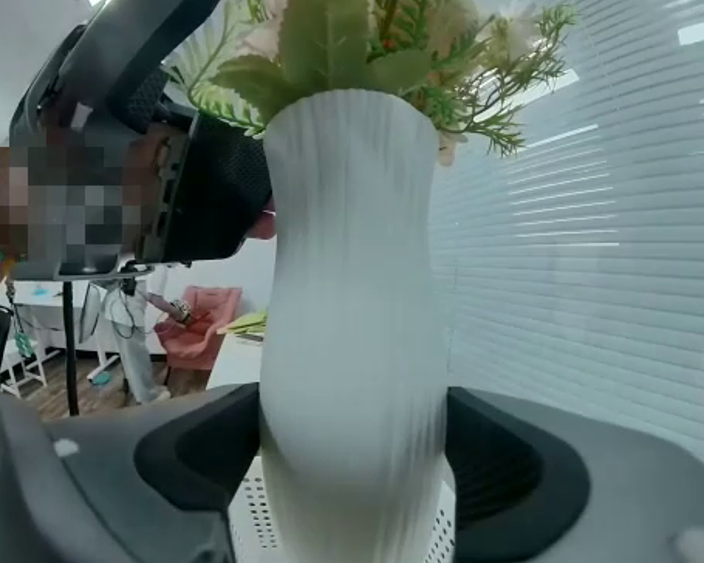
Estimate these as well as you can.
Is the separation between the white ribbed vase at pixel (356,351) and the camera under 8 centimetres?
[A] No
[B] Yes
[B]
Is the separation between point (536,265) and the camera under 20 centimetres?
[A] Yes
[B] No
[B]
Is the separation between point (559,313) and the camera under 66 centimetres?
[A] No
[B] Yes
[B]
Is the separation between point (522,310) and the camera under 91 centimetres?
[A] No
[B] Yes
[B]
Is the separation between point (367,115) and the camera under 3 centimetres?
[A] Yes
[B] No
[B]
